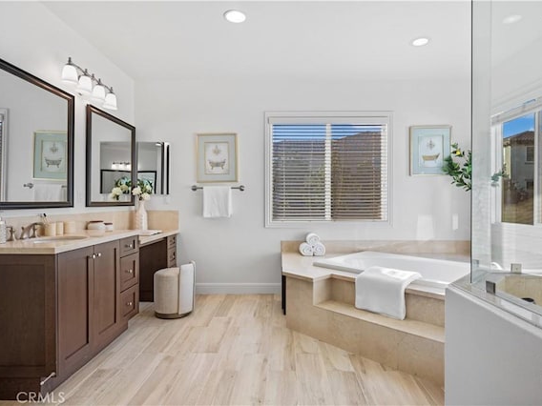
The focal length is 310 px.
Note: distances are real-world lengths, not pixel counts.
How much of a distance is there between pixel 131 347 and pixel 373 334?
1.81 m

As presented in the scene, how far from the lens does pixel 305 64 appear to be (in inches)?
128

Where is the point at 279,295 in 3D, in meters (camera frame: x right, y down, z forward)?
(0.10, 1.09, 3.63)

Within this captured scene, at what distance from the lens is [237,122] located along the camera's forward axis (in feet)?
12.2

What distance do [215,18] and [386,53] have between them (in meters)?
1.68

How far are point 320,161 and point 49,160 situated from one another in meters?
2.64

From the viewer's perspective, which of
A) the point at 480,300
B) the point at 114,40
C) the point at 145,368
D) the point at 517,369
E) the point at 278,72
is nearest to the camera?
the point at 517,369

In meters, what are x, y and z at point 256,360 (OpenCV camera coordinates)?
(-0.10, 1.09, 2.14)

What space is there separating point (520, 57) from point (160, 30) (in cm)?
263

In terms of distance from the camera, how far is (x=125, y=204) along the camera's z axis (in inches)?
135

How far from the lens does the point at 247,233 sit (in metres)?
3.73

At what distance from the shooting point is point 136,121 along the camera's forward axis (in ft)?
12.3

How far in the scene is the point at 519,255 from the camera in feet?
2.87

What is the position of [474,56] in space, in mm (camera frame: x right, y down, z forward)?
(727, -522, 1078)

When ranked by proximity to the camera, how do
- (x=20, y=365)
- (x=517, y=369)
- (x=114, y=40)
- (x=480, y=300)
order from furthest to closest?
(x=114, y=40)
(x=20, y=365)
(x=480, y=300)
(x=517, y=369)

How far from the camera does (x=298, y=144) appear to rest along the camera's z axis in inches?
147

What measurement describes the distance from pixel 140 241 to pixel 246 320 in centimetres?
122

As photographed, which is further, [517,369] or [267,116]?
[267,116]

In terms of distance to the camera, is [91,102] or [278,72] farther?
[278,72]

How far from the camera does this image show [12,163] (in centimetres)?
204

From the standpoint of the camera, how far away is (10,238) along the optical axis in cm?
200

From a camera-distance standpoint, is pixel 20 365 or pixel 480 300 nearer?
pixel 480 300

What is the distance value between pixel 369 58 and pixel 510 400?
312 centimetres
